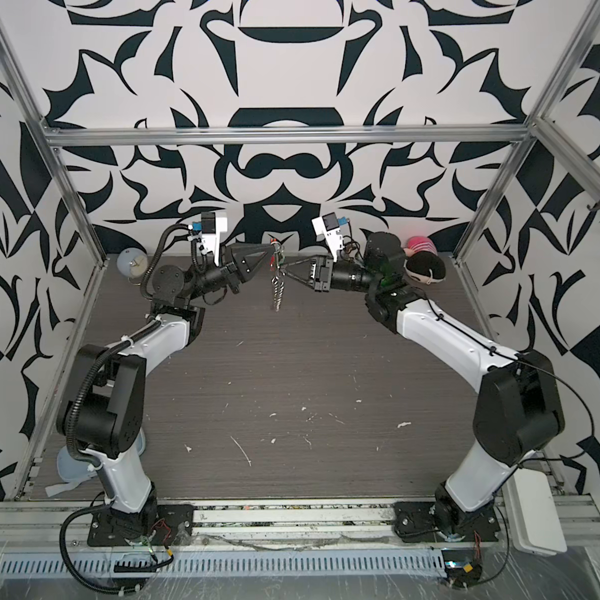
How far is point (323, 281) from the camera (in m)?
0.695
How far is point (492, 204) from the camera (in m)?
1.110
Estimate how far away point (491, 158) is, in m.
1.031
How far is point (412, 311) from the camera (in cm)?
62.4
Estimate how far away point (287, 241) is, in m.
1.253
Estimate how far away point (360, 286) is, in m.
0.711
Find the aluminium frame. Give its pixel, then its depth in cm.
(60, 135), 95.1 cm
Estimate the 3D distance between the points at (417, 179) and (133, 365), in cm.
95.0
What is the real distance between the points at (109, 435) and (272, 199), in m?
0.821
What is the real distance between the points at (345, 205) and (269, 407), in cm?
63.9
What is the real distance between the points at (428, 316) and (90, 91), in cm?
88.8
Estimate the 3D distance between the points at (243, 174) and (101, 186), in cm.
41.1
